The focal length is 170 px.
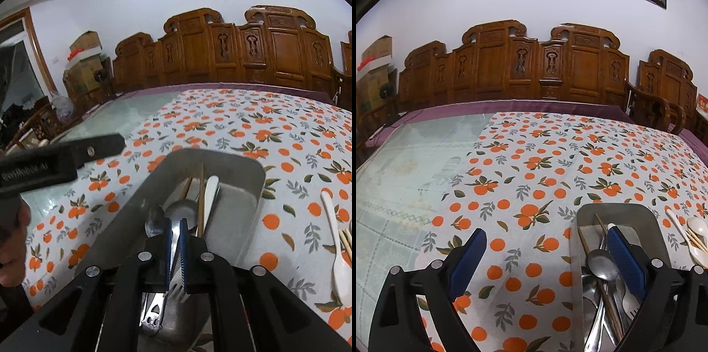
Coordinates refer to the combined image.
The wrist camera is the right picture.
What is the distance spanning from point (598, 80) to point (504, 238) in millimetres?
1241

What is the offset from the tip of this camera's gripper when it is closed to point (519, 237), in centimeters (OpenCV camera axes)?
(-3.1, 4.7, 10.1)

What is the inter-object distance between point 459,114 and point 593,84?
959 mm

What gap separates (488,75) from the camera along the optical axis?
1084 millimetres

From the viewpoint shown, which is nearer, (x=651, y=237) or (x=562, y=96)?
(x=651, y=237)

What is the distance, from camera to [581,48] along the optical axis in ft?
3.012

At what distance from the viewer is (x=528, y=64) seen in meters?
1.028

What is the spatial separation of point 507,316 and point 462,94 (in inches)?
55.96

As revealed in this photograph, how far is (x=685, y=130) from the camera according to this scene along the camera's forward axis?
947mm

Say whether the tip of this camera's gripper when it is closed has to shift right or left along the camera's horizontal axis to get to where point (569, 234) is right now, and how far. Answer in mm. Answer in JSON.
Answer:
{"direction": "right", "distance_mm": 43}

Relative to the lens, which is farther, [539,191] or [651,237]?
[539,191]

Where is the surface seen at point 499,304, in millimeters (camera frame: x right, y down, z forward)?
(-44, 154, 156)

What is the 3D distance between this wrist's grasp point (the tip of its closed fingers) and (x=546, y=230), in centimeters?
11.7

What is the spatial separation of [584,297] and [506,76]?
51.69 inches

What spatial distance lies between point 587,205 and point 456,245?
198 mm

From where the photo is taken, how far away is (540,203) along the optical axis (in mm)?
276

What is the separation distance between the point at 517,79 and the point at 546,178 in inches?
41.69

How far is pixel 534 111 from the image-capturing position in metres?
0.916

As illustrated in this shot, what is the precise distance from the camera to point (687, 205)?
0.253 m

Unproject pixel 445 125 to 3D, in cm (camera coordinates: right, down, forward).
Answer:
(-33.1, -19.2, 55.1)

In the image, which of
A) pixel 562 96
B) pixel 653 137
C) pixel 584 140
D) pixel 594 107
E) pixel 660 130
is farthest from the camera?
pixel 562 96

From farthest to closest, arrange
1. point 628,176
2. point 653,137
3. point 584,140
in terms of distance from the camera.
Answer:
point 653,137, point 584,140, point 628,176

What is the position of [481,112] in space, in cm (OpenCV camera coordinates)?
(-31.2, -39.4, 94.3)

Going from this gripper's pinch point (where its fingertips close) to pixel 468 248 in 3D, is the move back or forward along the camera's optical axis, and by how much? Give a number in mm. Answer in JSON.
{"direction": "back", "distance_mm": 38}

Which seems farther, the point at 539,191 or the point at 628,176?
the point at 628,176

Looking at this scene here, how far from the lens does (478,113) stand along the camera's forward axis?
0.933 metres

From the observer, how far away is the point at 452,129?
519 mm
